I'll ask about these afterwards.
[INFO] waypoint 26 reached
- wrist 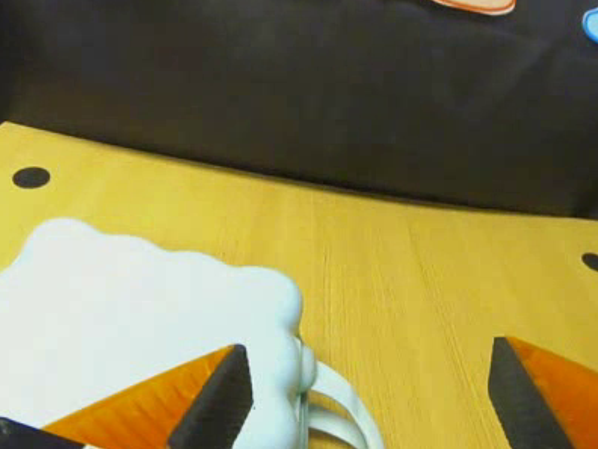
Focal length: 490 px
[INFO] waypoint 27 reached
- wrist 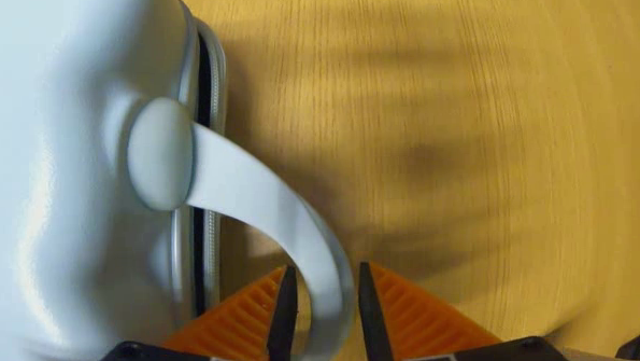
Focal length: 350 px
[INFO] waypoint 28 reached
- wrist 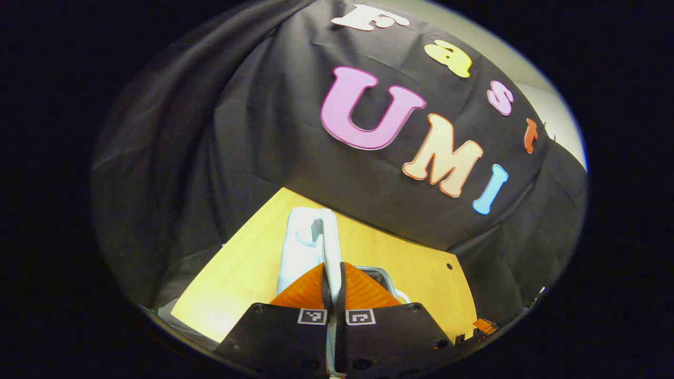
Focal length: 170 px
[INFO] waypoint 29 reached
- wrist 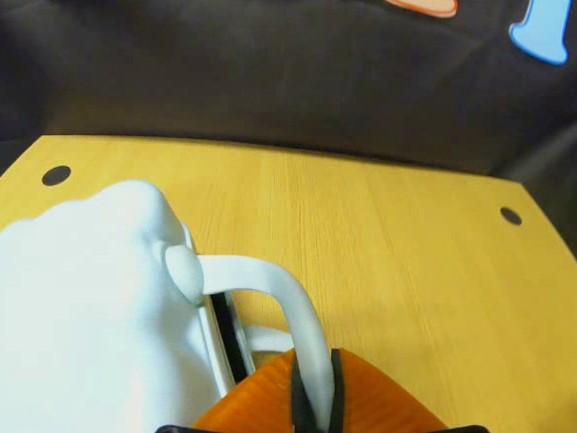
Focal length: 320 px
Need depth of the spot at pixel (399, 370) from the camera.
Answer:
29.2 centimetres
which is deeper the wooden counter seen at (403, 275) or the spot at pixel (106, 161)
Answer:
the spot at pixel (106, 161)
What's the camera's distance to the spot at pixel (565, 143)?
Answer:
49.9 centimetres
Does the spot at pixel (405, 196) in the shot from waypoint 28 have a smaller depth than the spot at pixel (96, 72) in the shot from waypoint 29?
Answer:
no
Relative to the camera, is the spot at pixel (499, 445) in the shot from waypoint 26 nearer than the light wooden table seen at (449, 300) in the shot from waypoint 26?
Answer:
yes
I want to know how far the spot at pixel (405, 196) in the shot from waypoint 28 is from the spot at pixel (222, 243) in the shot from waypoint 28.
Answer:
113.5 centimetres
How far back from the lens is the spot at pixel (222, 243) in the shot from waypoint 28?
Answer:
89.3 centimetres
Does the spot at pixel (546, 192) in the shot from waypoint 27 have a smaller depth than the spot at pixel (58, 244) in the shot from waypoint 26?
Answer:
yes
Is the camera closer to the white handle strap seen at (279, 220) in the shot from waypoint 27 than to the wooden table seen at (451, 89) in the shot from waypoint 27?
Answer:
yes
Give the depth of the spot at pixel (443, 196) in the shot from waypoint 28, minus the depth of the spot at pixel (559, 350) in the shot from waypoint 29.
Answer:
31.4 centimetres
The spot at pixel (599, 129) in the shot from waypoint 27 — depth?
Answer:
20.4 centimetres
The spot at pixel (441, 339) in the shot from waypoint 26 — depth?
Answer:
44.9 centimetres
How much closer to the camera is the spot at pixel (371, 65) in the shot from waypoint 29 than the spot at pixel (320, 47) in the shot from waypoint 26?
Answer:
9.1 centimetres
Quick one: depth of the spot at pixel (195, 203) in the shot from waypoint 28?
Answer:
59.6 centimetres
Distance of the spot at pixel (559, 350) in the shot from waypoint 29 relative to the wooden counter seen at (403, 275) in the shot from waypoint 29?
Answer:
30.7 centimetres
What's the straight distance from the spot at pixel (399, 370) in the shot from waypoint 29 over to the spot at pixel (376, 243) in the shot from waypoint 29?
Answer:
20.5 centimetres
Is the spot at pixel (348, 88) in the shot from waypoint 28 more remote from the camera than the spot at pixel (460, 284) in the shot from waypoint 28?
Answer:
no
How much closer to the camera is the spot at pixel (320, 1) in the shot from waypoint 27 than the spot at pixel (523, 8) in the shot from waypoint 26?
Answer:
28.8 centimetres
